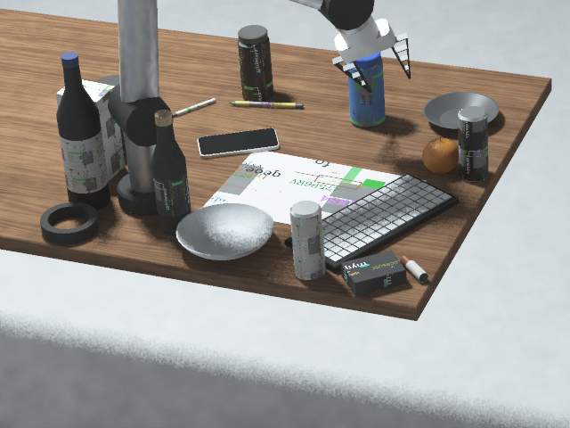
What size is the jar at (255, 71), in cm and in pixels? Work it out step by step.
Physical size ~ 15.0 cm
Opposite edges: (252, 25), (258, 101)
Apparent size = sqrt((258 - 252)**2 + (101 - 25)**2) = 76 px
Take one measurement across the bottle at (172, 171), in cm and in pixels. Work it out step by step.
Physical size ~ 5.9 cm
Opposite edges: (152, 174), (186, 170)
Apparent size = sqrt((186 - 152)**2 + (174 - 170)**2) = 34 px
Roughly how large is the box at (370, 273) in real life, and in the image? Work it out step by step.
Physical size ~ 9.9 cm
Opposite edges: (345, 280), (402, 265)
Apparent size = sqrt((402 - 345)**2 + (280 - 265)**2) = 59 px
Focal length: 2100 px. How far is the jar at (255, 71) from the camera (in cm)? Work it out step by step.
Distance = focal length * physical size / apparent size = 2100 * 15.0 / 76 = 414.5 cm
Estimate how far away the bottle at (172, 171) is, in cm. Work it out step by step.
Distance = focal length * physical size / apparent size = 2100 * 5.9 / 34 = 364.4 cm
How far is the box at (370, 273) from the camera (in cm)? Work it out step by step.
Distance = focal length * physical size / apparent size = 2100 * 9.9 / 59 = 352.4 cm
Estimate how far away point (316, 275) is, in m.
3.561
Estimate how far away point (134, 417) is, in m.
4.766
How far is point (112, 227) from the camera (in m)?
3.757
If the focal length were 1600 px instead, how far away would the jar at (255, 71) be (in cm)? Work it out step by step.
Distance = focal length * physical size / apparent size = 1600 * 15.0 / 76 = 315.8 cm
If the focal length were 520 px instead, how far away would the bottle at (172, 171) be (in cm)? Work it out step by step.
Distance = focal length * physical size / apparent size = 520 * 5.9 / 34 = 90.2 cm
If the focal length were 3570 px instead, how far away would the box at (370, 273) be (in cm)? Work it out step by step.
Distance = focal length * physical size / apparent size = 3570 * 9.9 / 59 = 599.0 cm
